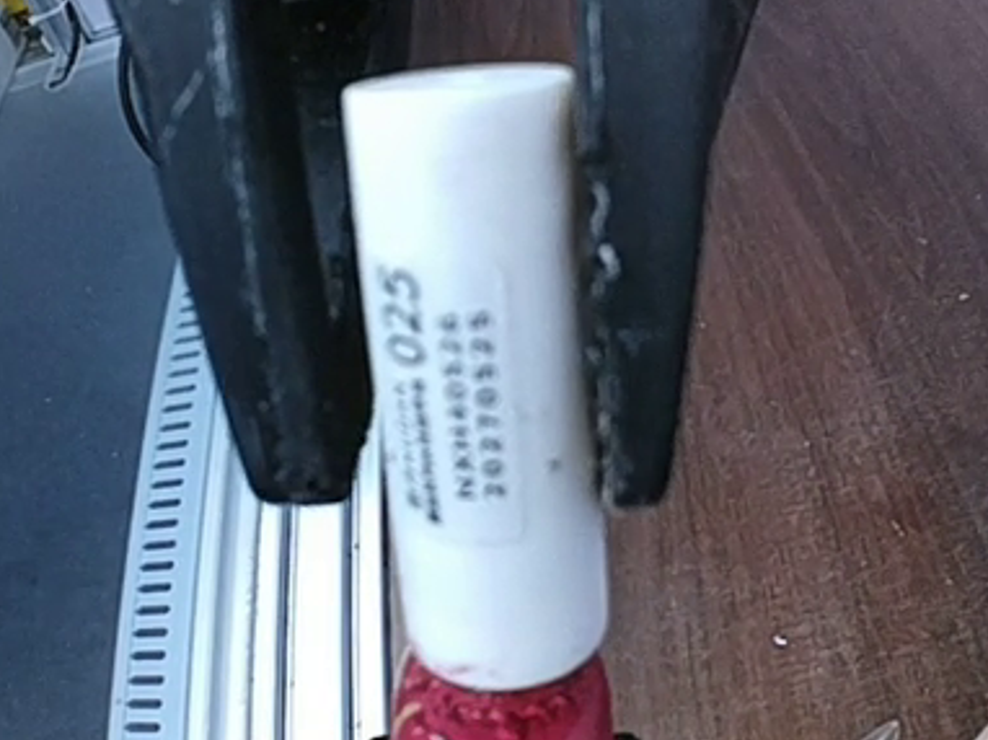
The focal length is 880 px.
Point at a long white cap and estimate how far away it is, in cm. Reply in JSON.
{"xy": [459, 153], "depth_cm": 5.1}
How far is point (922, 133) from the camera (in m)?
0.458
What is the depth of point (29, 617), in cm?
37.3
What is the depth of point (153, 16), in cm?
5.5
